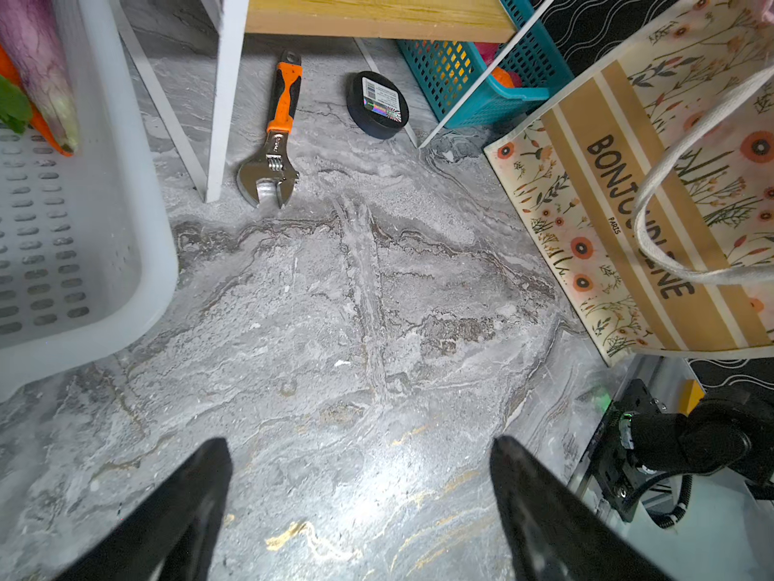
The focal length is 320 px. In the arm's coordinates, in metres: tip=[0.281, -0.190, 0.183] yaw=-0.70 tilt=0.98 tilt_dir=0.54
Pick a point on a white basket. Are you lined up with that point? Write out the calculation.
White basket: pixel (43, 265)
Where the gripper would land if lowered straight down: (253, 446)
Error right in the picture: about -0.145 m
Error up in the picture: about 0.100 m
Picture right, in the arm's axes = (cos(yaw), sin(yaw)) = (cos(-0.70), sin(-0.70)) = (0.765, -0.644)
Picture up, in the arm's axes = (-sin(yaw), cos(yaw)) = (0.644, 0.765)
Move = error right * picture right + error up * picture up = -0.145 * (0.765, -0.644) + 0.100 * (0.644, 0.765) = (-0.047, 0.170) m
New position = tip + move = (0.281, -0.190) + (-0.047, 0.170) = (0.234, -0.020) m
Distance to move = sqrt((-0.047)^2 + 0.170^2) = 0.176 m
Lined up (within 0.02 m)? 0.176 >= 0.02, so no
